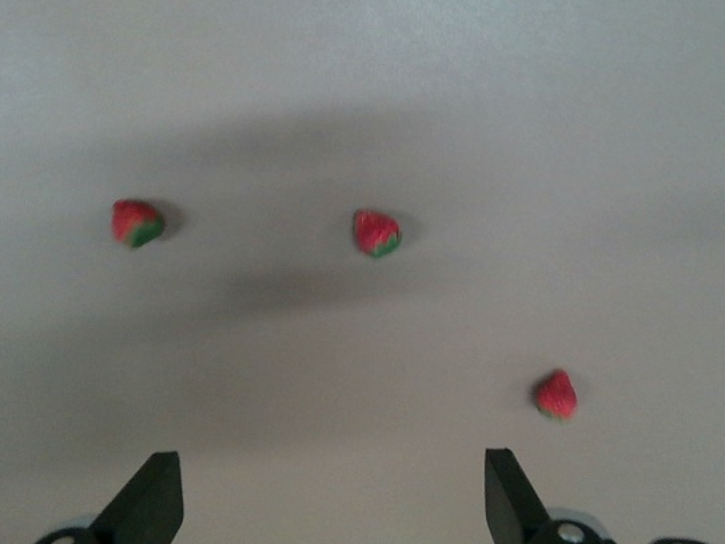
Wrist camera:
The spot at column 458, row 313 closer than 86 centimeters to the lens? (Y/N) Y
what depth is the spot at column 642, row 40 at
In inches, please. Around 13.0 inches
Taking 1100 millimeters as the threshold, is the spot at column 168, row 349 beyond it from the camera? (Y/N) N
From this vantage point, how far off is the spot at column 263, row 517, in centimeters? Around 49.7 centimeters
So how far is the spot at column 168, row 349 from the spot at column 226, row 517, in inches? Around 7.4 inches
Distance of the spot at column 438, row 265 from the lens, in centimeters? Around 39.6 centimeters
